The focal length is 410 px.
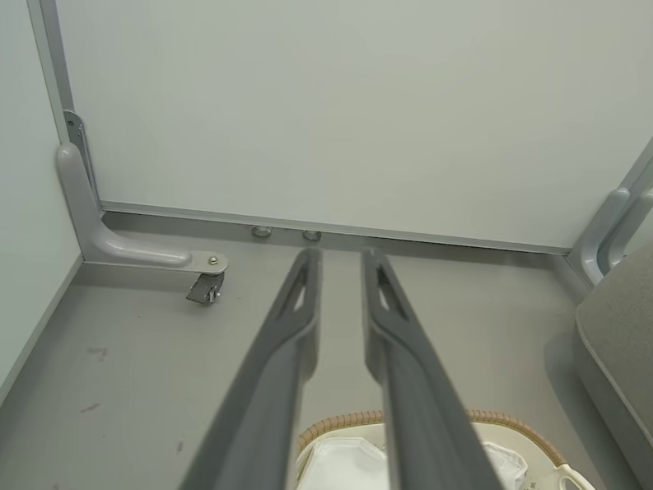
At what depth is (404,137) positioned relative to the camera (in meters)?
0.649

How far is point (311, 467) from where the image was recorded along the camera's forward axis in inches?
14.84

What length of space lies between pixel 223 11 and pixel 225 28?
20 millimetres

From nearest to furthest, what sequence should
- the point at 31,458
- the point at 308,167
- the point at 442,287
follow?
the point at 31,458
the point at 308,167
the point at 442,287

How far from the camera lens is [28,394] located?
503 millimetres

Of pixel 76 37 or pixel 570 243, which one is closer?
pixel 76 37

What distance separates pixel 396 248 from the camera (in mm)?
864

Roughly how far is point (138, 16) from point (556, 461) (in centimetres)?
71.0

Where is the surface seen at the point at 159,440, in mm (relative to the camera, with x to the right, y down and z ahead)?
(-205, 240, 491)

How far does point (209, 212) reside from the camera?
71.4cm

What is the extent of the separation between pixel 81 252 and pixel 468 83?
62.5cm

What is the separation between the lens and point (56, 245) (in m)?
0.506

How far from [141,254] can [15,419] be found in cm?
25.5

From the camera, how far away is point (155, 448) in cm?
48.3

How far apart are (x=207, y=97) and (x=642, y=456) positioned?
2.483 feet

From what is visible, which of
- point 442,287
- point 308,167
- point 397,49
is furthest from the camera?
point 442,287

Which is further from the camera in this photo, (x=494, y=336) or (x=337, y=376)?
(x=494, y=336)

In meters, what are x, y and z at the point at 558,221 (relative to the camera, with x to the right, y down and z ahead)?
(0.464, -0.048, 0.788)

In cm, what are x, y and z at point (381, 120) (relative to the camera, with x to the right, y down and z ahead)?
(8.8, -19.6, 62.7)

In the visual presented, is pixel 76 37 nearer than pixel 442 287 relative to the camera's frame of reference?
Yes

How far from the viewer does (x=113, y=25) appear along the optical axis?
1.675 ft

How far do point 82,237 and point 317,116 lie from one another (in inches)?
15.07

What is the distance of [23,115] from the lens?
40.4 cm
